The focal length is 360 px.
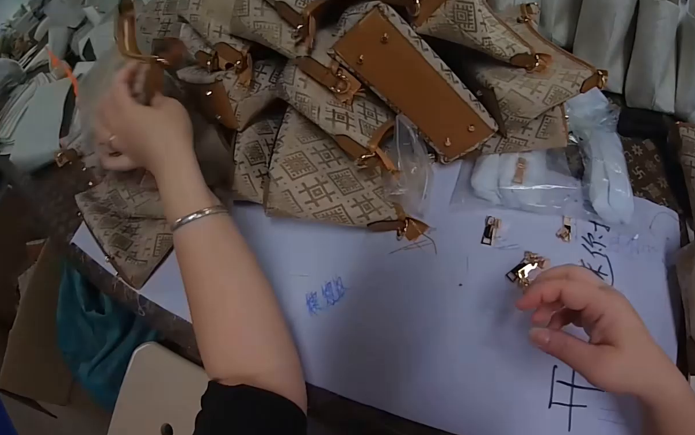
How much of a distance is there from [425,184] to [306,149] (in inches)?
5.53

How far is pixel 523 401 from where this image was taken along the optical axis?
11.16 inches

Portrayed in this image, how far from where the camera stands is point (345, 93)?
354 mm

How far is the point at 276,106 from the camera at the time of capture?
0.435 meters

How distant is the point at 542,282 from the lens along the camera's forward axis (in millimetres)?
234

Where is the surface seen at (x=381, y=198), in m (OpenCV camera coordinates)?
(0.037, -0.021, 0.389)

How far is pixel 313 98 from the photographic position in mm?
351

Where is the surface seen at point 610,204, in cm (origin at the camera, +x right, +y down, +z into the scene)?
(31.4, -1.6, 33.8)

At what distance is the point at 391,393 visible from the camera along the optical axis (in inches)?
12.41

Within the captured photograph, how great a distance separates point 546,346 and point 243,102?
386 millimetres

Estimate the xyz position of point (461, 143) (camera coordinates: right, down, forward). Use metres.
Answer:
(0.128, -0.084, 0.380)

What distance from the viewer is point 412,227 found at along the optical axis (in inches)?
15.63

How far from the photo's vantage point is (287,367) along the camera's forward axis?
294mm

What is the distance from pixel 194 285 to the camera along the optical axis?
0.917 ft

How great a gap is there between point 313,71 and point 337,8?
0.241 feet

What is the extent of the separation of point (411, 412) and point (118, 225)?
0.434 m

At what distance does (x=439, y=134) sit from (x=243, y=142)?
22.5 centimetres
